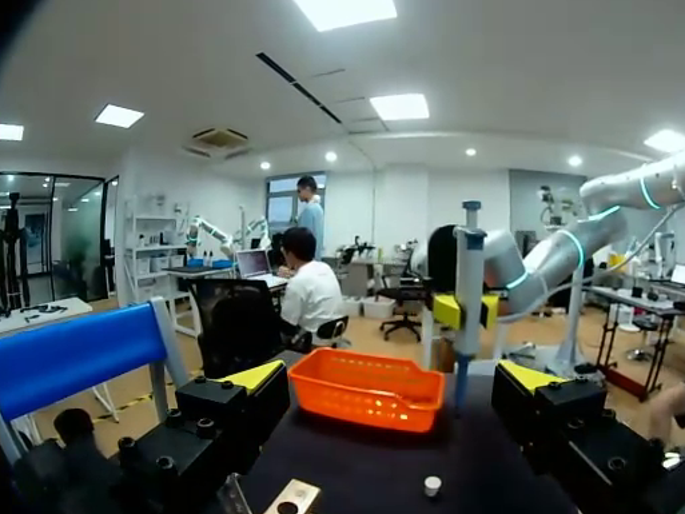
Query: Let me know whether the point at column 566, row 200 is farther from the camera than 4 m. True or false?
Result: false
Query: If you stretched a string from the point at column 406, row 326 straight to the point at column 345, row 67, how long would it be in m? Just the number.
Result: 2.84
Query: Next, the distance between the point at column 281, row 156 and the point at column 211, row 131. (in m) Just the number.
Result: 1.49
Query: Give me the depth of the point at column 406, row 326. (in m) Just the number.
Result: 3.19
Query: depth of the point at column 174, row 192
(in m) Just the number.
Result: 4.24
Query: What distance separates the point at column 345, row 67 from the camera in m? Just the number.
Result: 2.14
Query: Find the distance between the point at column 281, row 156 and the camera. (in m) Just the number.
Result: 4.72
